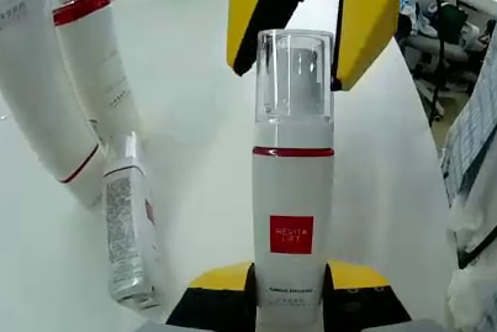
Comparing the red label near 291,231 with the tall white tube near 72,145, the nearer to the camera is the red label.
